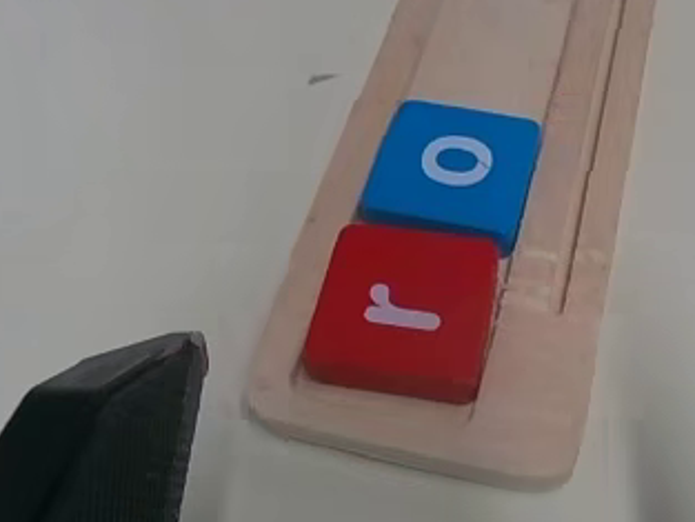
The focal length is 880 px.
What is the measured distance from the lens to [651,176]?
6.90 inches

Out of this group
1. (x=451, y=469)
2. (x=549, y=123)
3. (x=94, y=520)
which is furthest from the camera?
(x=549, y=123)

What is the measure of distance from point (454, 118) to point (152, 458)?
0.107 meters

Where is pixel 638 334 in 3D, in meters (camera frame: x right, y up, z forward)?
(0.052, -0.013, 0.153)

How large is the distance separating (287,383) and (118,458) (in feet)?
0.246

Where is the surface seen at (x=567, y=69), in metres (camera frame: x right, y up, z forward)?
(0.050, 0.043, 0.195)

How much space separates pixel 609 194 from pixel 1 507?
13.5 cm

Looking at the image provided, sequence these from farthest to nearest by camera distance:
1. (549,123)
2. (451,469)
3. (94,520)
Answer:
1. (549,123)
2. (451,469)
3. (94,520)

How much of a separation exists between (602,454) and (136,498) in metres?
0.085

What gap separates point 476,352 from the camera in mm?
144

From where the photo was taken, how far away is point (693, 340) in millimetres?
151

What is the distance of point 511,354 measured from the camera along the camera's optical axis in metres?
0.151

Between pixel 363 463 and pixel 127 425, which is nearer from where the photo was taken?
pixel 127 425

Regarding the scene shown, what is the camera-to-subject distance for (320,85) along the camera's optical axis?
0.204 meters

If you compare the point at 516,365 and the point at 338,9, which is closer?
the point at 516,365

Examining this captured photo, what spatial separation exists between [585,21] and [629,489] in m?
0.117

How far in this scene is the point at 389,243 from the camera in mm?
157

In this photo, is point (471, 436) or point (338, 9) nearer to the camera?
point (471, 436)

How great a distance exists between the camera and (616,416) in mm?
145

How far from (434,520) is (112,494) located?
7.2cm

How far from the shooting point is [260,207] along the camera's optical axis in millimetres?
182

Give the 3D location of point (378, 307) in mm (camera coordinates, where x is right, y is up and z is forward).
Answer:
(6, -8, 151)

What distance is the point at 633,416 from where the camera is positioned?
14.4 cm
